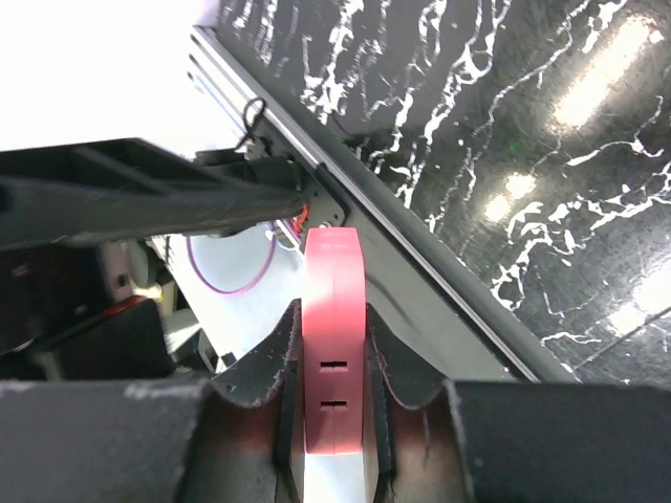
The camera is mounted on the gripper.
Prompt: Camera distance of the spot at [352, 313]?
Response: Depth: 10.3 cm.

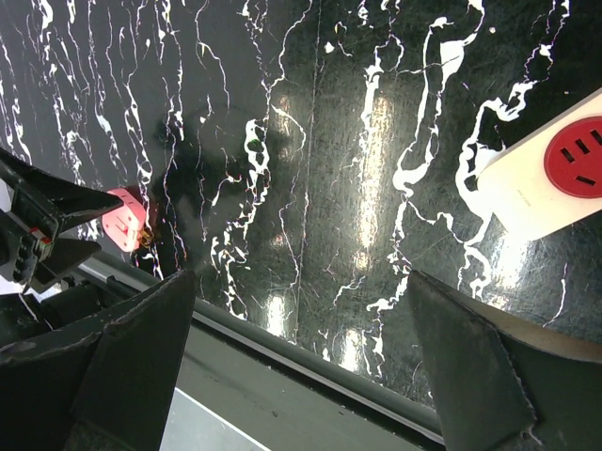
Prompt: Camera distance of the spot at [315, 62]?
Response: Depth: 25.3 cm.

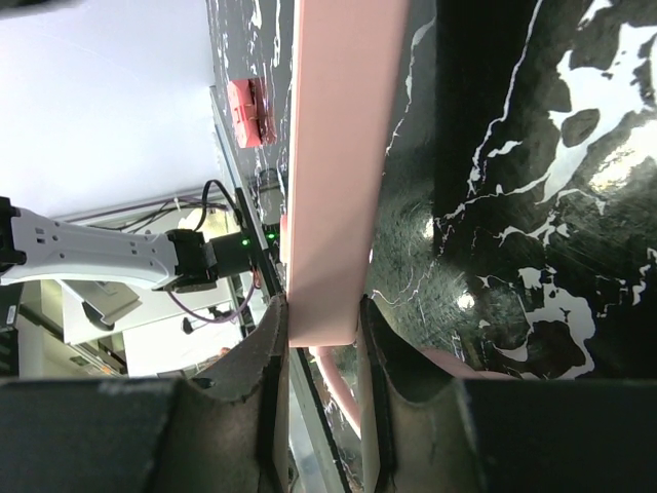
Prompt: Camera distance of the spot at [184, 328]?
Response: Depth: 327.2 cm.

